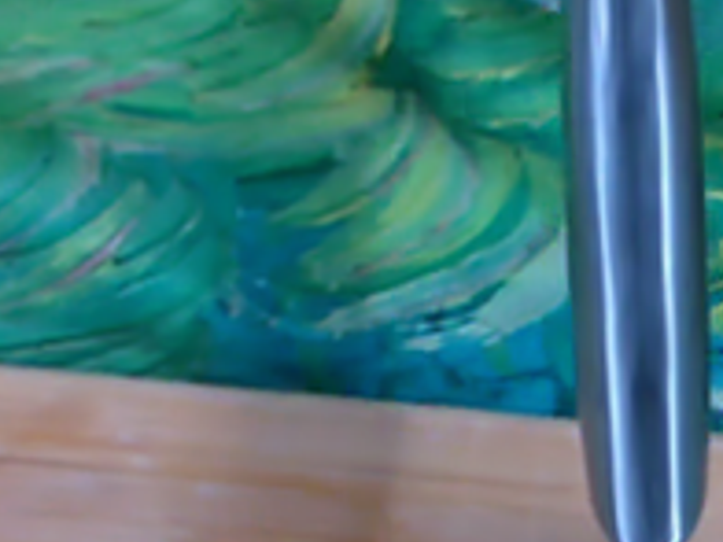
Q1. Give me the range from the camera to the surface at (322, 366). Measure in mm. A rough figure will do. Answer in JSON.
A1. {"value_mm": 347}

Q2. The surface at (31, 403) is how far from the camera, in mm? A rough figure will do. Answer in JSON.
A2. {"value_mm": 345}

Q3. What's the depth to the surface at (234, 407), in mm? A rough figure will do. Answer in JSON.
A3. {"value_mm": 337}

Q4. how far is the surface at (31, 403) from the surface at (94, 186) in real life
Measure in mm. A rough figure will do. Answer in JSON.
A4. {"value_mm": 46}

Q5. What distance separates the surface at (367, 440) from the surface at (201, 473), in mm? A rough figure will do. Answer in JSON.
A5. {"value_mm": 33}

